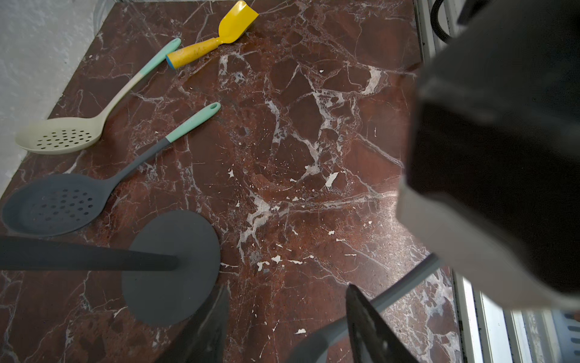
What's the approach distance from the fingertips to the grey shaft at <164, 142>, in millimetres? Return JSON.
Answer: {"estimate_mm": 269}
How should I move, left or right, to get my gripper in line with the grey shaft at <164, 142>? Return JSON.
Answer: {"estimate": "left"}
